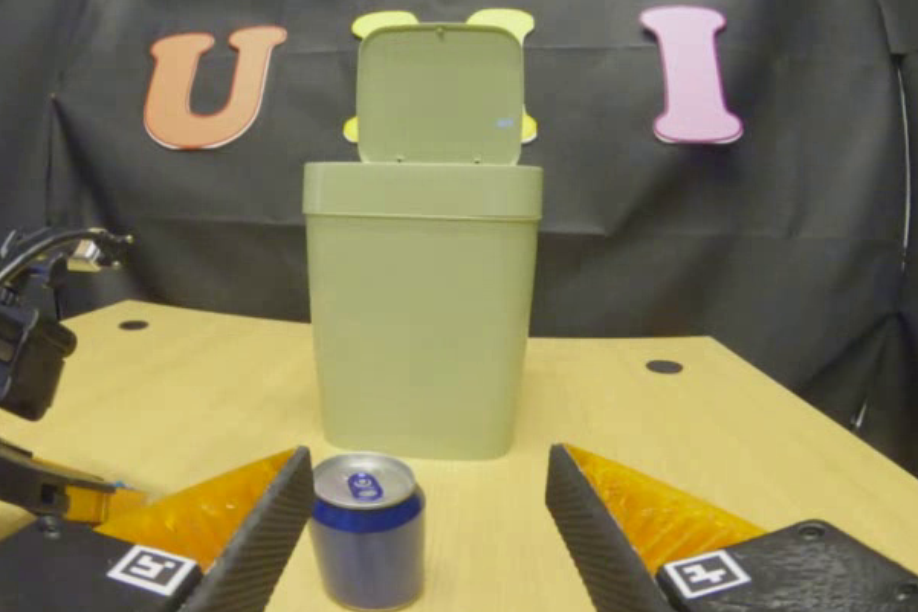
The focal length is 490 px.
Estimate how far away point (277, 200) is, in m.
0.870
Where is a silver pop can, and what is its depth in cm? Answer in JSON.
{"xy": [368, 504], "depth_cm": 20.3}
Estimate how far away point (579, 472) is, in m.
0.123
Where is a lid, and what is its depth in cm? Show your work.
Location: (437, 95)
Edges: (356, 92), (522, 94)
Size in the image = √((522 − 356)² + (94 − 92)²) = 166 px
Actual size ≈ 19.1 cm
Distance from the camera = focal length × actual size ÷ size in the image = 490 × 19.1 ÷ 166 = 56.4 cm
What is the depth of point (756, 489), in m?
0.308
